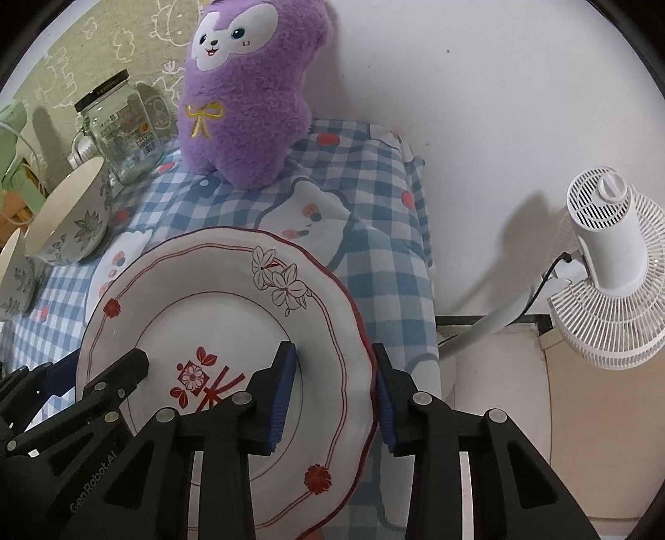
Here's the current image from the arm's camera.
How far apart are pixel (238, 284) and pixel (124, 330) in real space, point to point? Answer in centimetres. approx 8.5 centimetres
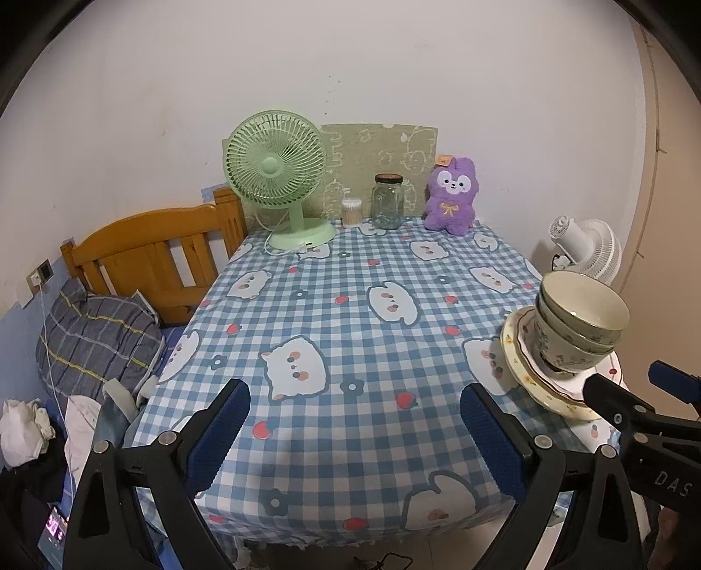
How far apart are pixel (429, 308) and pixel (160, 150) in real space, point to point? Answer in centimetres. approx 85.3 centimetres
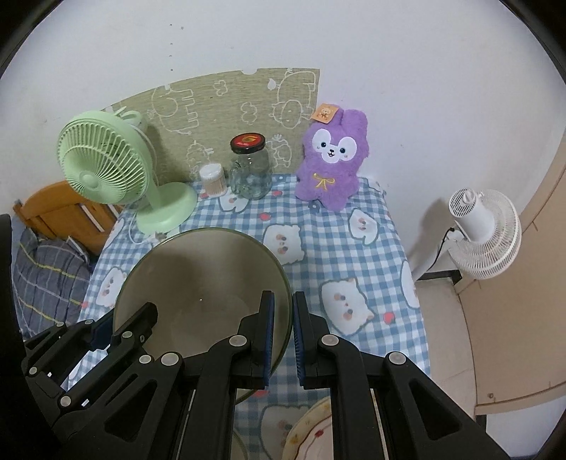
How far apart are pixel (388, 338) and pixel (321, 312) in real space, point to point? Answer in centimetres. approx 12.2 centimetres
